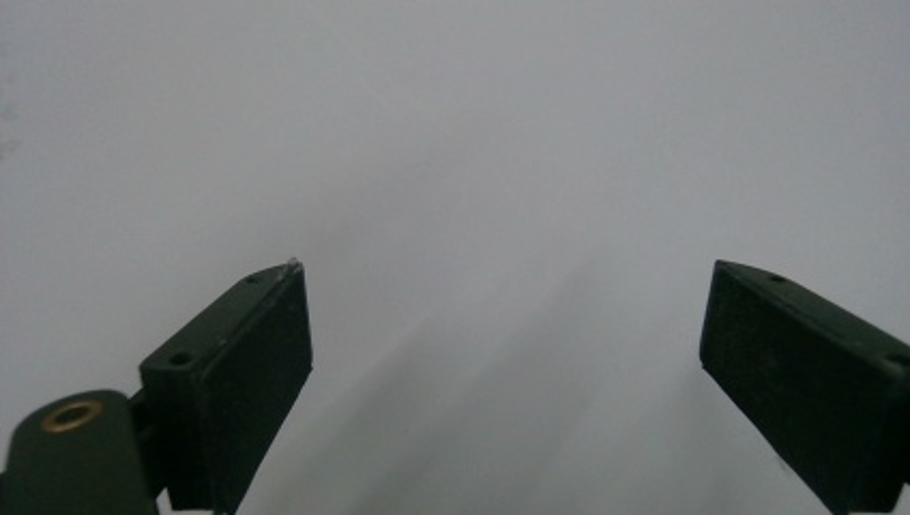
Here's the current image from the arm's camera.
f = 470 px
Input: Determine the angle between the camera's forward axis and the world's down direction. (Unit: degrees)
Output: 29°
